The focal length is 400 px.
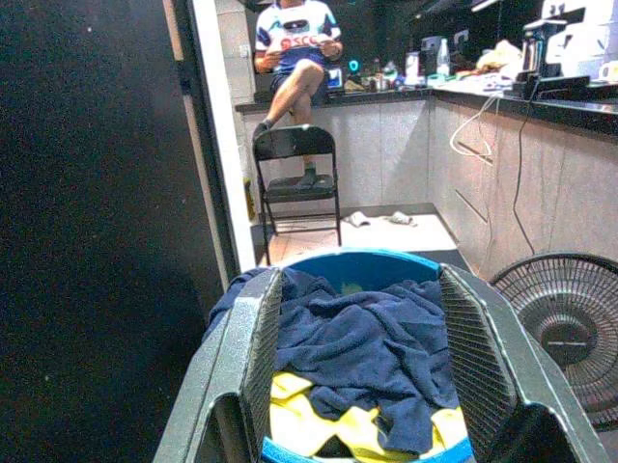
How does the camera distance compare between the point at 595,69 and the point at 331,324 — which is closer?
the point at 331,324

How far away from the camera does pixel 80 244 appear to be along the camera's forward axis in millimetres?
286

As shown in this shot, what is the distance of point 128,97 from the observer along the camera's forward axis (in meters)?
0.36

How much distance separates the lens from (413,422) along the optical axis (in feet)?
1.10

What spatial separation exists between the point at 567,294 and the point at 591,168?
36.0 cm

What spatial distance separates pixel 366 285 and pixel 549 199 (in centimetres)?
79.7

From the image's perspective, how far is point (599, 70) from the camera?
1309mm

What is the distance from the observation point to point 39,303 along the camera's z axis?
0.24 meters

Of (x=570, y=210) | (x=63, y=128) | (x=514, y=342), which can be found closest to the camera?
(x=514, y=342)

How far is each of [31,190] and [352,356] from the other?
0.32 meters

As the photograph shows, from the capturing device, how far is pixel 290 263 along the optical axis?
524 mm

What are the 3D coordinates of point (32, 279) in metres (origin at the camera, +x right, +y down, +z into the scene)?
(-0.168, 0.029, 0.239)

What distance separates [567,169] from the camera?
0.98 m

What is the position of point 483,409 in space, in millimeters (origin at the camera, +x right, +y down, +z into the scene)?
(35, 36, 80)

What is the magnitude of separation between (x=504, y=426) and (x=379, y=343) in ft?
1.15

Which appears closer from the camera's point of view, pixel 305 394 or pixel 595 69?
pixel 305 394

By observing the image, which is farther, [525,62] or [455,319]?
[525,62]

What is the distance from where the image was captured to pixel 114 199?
333 mm

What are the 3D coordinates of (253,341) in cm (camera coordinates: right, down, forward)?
(-1.1, 2.2, 7.7)

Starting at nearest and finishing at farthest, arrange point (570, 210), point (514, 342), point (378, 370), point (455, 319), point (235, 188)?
point (514, 342) → point (455, 319) → point (378, 370) → point (570, 210) → point (235, 188)

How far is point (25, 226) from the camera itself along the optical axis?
23.7 centimetres

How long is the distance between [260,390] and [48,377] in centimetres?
23.5

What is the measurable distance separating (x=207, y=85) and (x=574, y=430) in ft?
3.92
